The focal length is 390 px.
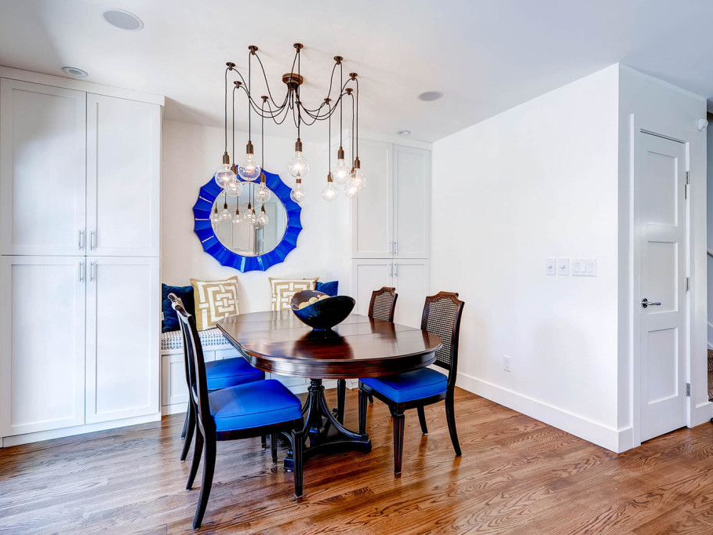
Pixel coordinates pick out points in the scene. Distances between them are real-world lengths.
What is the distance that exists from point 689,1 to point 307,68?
2.04m

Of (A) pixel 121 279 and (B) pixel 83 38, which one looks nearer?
(B) pixel 83 38

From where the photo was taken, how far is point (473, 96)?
2.99 meters

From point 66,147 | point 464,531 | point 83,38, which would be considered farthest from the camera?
point 66,147

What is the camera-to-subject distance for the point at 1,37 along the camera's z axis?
2229 mm

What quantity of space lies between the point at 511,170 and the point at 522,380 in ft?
5.60

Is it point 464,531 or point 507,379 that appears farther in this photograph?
point 507,379

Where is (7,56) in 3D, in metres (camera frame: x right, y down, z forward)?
(-2.13, -1.29, 2.43)

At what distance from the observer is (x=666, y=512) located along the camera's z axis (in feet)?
6.04

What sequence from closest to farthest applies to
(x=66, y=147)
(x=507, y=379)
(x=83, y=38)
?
(x=83, y=38) < (x=66, y=147) < (x=507, y=379)

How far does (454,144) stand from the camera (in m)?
3.88

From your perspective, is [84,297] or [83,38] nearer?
[83,38]

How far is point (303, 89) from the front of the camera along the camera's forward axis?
285 cm

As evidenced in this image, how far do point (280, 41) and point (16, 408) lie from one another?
2.86 m

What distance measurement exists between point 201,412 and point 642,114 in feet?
10.4

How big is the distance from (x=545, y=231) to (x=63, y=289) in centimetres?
347

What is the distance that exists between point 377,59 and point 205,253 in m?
2.35

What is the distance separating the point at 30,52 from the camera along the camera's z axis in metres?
2.39

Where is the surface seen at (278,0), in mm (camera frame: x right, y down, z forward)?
(-375, -1281, 1889)

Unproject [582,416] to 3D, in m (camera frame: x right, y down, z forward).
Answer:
(1.55, 1.02, 2.67)

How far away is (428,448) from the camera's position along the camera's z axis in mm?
2499

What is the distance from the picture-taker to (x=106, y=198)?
284 cm

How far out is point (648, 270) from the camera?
8.59 ft
